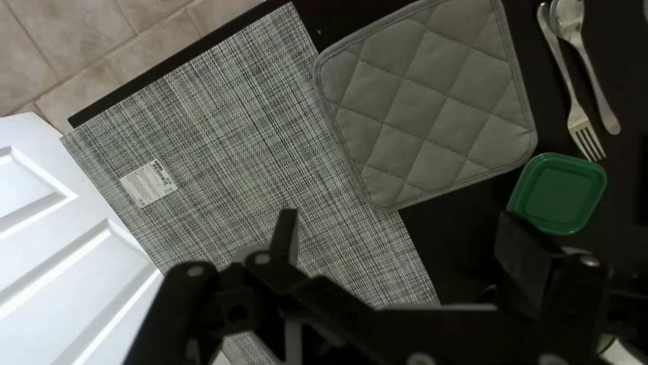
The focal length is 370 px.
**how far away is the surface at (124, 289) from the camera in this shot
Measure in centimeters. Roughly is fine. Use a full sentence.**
The surface at (124, 289) appears at a camera distance of 119 cm.

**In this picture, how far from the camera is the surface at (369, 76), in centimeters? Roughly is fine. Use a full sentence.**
The estimated depth of the surface at (369, 76) from the camera is 41 cm.

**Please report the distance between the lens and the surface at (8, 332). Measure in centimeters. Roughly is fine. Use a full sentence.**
The z-distance from the camera to the surface at (8, 332) is 88 cm.

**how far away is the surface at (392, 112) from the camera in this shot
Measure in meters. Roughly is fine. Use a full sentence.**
The surface at (392, 112) sits 0.42 m from the camera.

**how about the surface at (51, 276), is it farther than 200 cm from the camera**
No.

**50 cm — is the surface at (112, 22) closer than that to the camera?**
No.

